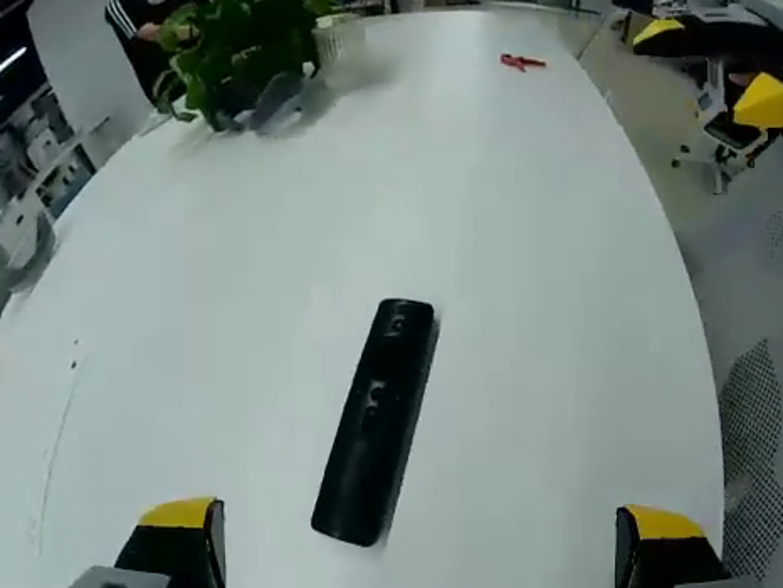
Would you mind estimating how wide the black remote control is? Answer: Just about 4.2 cm.
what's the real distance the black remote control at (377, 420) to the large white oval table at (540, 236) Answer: Best guess: 19.2 cm.
